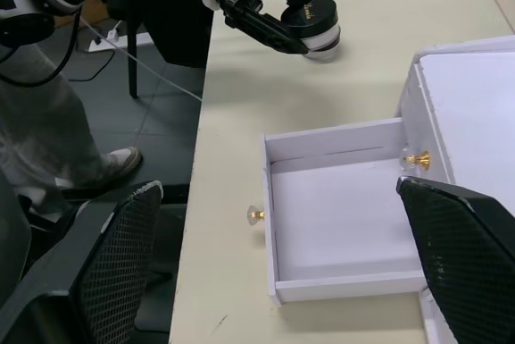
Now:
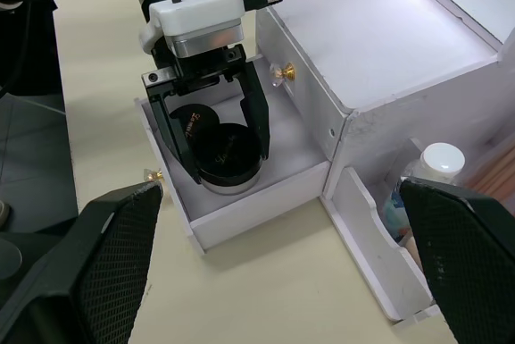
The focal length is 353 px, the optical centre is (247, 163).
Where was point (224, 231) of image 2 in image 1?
[305, 297]
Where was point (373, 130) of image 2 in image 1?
hidden
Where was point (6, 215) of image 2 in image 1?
[137, 162]
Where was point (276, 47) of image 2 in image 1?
[418, 126]
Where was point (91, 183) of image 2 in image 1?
[202, 199]
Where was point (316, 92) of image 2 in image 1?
hidden
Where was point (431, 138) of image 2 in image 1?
out of view
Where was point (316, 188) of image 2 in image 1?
[416, 287]
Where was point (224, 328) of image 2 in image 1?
out of view
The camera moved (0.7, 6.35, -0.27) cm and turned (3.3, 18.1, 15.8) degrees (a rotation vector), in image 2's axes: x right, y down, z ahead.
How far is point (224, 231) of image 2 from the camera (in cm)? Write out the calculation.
Match in image 1: (305, 297)
Lens distortion: small
With the camera's turn undone = (305, 297) rotated by (-3.3, -18.1, -15.8) degrees = (232, 312)
Shift in y = 312 - 231 = 81 px
Pixels from centre = 312 - 163 = 149 px
Depth = (focal length · move down - pixels from centre · move ahead) / shift = (353 · 6.35 - 149 · (-0.27)) / 81 = (2241.55 - (-40.23)) / 81 = 2281.78 / 81 = 28.2 cm
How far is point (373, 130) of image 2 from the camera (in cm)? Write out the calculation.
Match in image 1: hidden, so can't triangulate
Depth ≈ 23.9 cm
